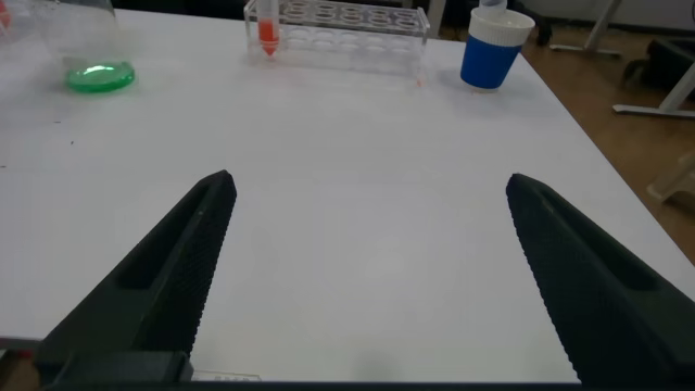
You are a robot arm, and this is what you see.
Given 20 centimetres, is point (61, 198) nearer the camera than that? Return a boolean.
false
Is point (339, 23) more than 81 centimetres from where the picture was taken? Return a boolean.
false
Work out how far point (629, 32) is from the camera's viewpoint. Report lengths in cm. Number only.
314.9
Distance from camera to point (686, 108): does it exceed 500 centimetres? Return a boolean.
false
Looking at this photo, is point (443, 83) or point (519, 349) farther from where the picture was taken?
point (443, 83)
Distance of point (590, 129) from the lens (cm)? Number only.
184.2
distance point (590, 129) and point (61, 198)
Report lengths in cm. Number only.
221.0
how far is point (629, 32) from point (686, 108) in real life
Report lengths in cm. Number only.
150.3
